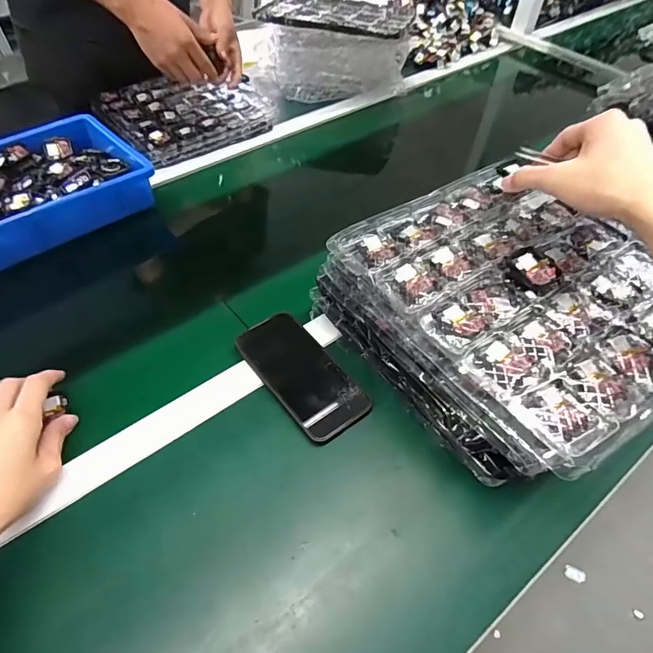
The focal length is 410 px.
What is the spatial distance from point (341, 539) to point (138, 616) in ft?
0.586

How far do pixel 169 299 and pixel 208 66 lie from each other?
28.14 inches

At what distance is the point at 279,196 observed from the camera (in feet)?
4.792

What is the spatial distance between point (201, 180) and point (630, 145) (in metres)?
0.823

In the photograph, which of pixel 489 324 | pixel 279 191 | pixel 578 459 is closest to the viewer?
pixel 578 459

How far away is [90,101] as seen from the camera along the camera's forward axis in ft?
2.760

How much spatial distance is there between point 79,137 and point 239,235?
71.8cm

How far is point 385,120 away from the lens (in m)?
0.956

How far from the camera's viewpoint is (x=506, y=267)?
400 mm

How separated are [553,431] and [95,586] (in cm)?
37.8

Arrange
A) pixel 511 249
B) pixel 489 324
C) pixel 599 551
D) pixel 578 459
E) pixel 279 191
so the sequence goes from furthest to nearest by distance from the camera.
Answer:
pixel 279 191, pixel 599 551, pixel 511 249, pixel 489 324, pixel 578 459

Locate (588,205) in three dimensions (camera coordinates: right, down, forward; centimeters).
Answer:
(22.7, -10.1, 39.1)

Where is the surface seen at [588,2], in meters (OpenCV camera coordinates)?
(0.754, -0.925, 1.378)

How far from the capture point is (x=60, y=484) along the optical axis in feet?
1.145

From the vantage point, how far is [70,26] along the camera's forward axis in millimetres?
812

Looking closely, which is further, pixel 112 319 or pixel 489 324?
pixel 112 319

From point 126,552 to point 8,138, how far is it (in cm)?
67.4

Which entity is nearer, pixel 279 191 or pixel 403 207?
pixel 403 207

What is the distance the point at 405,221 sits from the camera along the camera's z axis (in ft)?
1.498

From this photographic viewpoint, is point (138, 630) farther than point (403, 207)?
No

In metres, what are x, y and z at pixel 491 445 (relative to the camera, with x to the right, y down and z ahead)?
(0.137, 0.102, 0.345)

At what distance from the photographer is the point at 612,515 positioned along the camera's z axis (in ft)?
3.329

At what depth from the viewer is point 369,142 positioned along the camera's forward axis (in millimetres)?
978
